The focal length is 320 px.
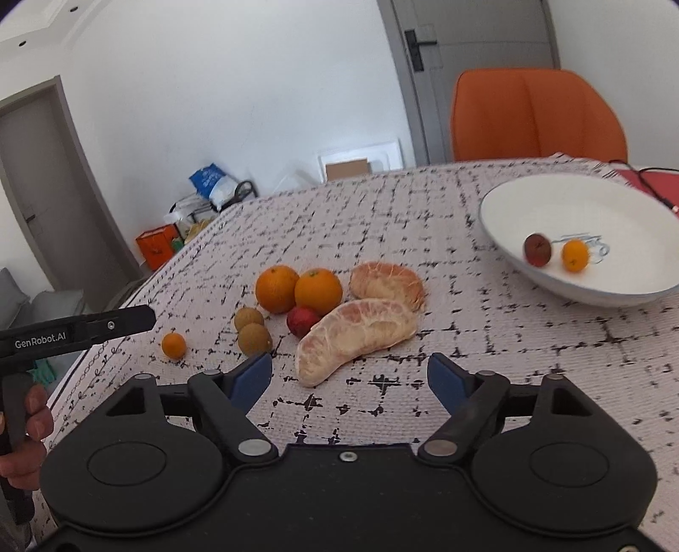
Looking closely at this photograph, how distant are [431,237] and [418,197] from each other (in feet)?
0.345

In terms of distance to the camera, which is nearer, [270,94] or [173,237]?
[270,94]

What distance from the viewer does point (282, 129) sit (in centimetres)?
167.3

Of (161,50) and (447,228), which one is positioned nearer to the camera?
(447,228)

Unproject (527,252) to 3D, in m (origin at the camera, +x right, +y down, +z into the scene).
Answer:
(0.141, -0.022, 0.222)

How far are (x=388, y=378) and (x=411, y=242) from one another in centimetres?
15.5

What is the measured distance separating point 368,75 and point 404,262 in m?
1.530

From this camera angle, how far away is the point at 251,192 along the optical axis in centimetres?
189.8

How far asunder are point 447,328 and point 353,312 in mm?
66

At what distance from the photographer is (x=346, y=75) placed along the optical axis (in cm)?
142.1

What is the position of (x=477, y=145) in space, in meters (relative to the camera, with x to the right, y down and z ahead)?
(0.280, -0.293, 0.605)

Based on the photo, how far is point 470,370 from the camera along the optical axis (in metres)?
0.176

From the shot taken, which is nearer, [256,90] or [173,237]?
[256,90]

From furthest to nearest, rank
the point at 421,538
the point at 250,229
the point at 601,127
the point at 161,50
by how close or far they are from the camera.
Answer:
the point at 161,50 > the point at 601,127 > the point at 250,229 > the point at 421,538

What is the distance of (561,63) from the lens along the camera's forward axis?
105.7 centimetres

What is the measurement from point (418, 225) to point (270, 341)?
19.3 cm

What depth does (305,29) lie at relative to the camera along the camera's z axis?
4.214 ft

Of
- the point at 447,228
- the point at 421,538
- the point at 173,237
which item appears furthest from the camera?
the point at 173,237

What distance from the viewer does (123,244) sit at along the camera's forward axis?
2201 mm

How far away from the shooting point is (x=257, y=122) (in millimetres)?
1670

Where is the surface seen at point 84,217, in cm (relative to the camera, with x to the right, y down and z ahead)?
(-214.7, -50.7, 186.9)

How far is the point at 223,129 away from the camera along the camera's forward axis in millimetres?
1721

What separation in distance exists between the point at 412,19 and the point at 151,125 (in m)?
1.833
